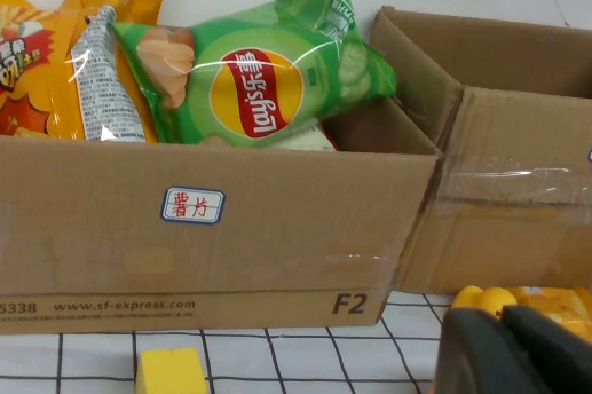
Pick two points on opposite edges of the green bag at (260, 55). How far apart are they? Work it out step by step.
Actual span ≈ 15.1 cm
Opposite edges: (149, 102), (354, 16)
Span in pixels = √((354 - 149)² + (102 - 16)²) = 222 px
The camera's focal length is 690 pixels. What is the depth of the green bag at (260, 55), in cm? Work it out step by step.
Distance = focal length · actual span / span in pixels = 690 · 15.1 / 222 = 46.9 cm
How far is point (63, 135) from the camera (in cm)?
43.7
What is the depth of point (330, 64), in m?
0.467
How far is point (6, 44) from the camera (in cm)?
45.4
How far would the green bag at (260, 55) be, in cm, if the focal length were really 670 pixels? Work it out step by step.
Distance = focal length · actual span / span in pixels = 670 · 15.1 / 222 = 45.6 cm
